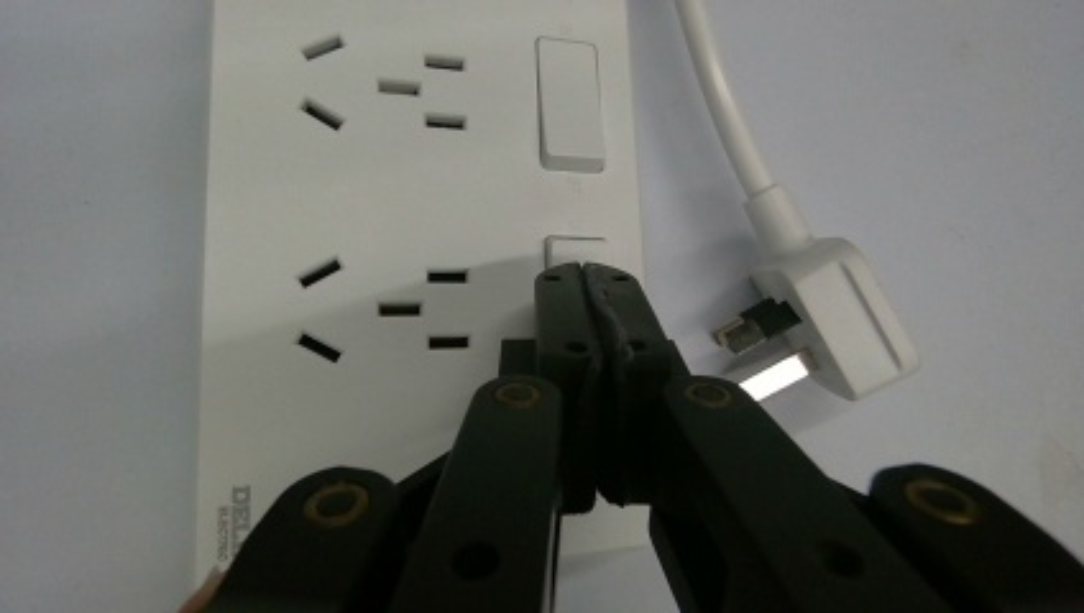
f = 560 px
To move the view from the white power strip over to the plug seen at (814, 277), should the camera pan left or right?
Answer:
right
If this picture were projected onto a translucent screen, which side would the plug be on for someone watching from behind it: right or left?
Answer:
left
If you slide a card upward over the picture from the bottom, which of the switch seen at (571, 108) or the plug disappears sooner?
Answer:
the plug
